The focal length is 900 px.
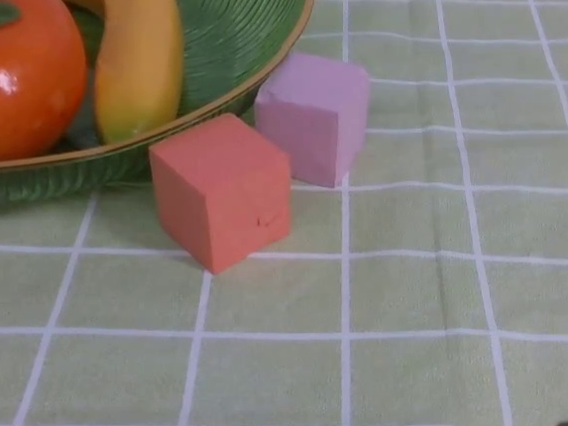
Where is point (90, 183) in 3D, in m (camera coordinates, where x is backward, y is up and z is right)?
(-0.326, 0.010, -0.069)

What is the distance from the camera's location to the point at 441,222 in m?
0.333

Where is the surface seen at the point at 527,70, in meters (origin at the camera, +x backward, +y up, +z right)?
(-0.415, 0.065, 0.112)

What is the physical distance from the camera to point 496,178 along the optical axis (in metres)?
0.353

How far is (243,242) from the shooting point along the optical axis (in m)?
0.311

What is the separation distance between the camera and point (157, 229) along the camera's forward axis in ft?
1.088

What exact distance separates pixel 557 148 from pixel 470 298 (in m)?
0.100

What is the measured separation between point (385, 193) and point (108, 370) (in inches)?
5.04

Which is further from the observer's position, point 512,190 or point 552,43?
point 552,43

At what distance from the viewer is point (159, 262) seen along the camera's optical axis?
31.8 centimetres

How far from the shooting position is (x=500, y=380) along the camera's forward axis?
27.3 cm

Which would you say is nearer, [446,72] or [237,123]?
[237,123]

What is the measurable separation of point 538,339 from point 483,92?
149 millimetres

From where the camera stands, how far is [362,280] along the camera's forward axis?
309 mm

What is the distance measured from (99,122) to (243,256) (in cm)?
7.5

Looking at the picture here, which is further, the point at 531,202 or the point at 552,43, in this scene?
the point at 552,43

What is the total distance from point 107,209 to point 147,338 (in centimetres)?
6.9

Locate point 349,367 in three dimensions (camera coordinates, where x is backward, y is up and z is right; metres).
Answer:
(-0.279, -0.048, 0.021)

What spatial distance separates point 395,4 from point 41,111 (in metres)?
0.211

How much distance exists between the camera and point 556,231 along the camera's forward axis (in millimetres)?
327

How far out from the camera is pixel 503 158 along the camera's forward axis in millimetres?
364
